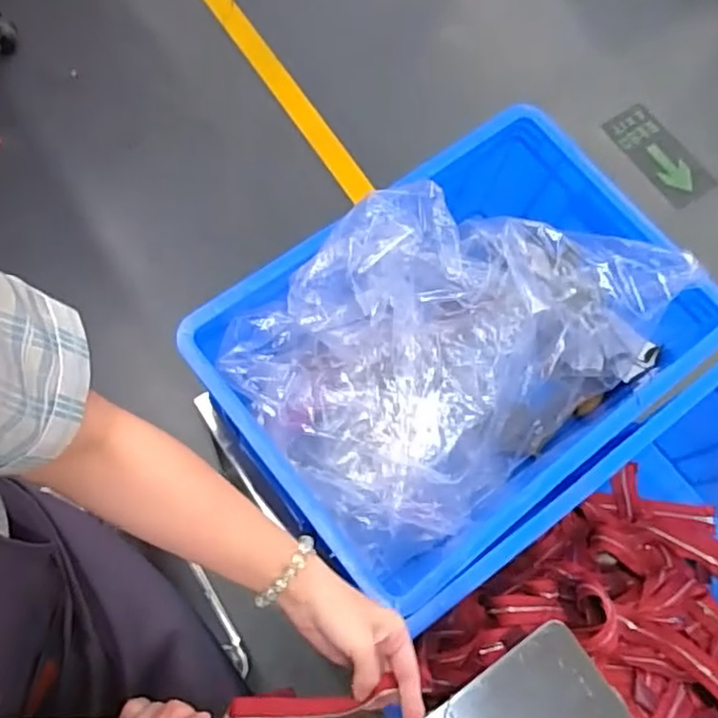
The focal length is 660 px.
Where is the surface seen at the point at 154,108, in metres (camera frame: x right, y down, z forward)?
(-0.512, -0.621, 1.645)

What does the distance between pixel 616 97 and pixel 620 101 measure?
1.5cm

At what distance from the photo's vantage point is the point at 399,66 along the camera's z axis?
7.044ft

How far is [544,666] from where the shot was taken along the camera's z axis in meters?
0.426

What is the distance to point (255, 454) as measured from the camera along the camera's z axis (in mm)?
667

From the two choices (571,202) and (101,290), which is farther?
(101,290)

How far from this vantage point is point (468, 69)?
2.093 metres

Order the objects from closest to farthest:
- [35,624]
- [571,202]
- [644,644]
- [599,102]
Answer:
[35,624], [644,644], [571,202], [599,102]

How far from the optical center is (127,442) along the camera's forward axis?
43.1cm

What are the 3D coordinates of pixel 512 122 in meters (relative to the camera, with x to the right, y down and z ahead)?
(0.183, -0.284, 0.823)

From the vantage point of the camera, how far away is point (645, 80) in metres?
1.994

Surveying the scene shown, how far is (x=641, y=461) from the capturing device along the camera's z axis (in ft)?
2.874

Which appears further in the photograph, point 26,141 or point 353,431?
point 26,141

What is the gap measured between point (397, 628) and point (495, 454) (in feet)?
1.248

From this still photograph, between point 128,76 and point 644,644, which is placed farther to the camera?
point 128,76

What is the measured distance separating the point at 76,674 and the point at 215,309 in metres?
0.359

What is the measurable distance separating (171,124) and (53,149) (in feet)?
0.947

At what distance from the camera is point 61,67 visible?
1624 mm

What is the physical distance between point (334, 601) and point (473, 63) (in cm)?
196.2

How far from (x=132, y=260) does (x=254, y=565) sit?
130.3 centimetres

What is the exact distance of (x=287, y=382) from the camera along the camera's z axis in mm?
747

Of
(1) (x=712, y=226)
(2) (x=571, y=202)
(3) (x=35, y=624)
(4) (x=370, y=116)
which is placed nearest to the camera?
(3) (x=35, y=624)

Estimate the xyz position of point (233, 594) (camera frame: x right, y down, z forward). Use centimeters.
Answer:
(-22.8, 42.7, 116.4)
